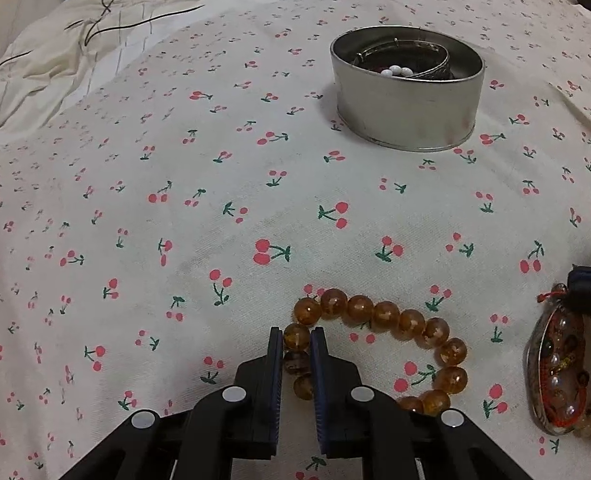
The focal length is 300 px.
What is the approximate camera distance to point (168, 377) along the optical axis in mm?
122

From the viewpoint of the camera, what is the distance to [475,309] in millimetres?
105

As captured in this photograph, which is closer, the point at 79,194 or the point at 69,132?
the point at 79,194

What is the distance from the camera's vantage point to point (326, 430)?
65 millimetres

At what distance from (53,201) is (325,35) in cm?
31.0

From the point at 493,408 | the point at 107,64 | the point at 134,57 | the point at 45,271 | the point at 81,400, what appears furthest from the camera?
the point at 107,64

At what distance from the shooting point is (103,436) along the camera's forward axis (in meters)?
0.11

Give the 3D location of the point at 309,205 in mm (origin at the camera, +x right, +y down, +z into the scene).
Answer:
(7, -17, 144)

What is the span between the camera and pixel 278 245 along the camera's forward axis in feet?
0.45

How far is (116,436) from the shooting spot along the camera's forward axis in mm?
53

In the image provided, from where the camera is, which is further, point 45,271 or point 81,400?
point 45,271

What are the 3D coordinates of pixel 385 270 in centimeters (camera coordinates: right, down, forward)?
(3.8, 1.2, 12.1)

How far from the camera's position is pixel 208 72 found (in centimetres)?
23.8

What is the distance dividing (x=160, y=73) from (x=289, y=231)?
0.939 ft

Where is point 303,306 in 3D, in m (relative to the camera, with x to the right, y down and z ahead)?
(0.003, 0.027, 0.120)

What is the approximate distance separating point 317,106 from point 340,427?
0.622 ft

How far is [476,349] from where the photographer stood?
0.324 feet

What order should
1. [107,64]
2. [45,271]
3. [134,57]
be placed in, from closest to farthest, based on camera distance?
[45,271] → [134,57] → [107,64]

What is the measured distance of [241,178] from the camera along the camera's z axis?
162mm

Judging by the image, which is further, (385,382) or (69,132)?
(69,132)

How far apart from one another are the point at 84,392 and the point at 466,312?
0.20 meters

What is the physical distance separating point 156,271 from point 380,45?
0.700ft
